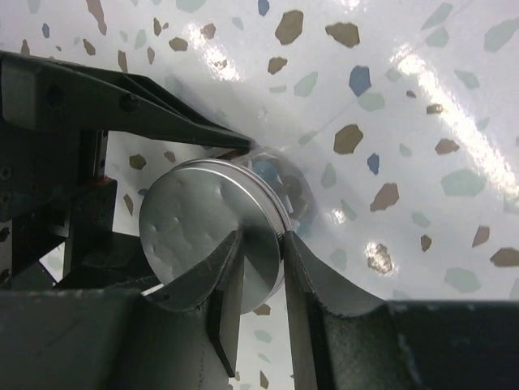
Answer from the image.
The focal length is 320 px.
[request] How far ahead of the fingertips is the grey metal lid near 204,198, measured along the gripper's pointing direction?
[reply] 0.015m along the approach axis.
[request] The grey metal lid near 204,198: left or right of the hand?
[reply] Pretty sure it's left.
